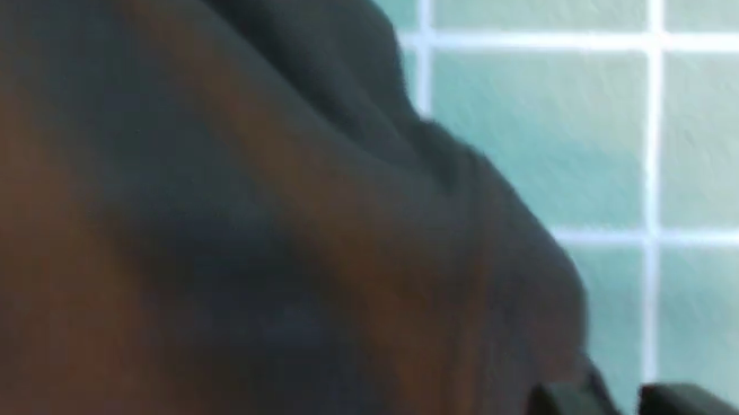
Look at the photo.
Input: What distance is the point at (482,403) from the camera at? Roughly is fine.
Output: about 8 in
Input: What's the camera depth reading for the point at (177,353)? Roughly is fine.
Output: about 8 in
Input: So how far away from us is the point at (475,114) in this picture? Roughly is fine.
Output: about 8 in
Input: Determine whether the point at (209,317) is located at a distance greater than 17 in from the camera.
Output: no
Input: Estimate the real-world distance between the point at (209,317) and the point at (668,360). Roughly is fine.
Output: about 4 in
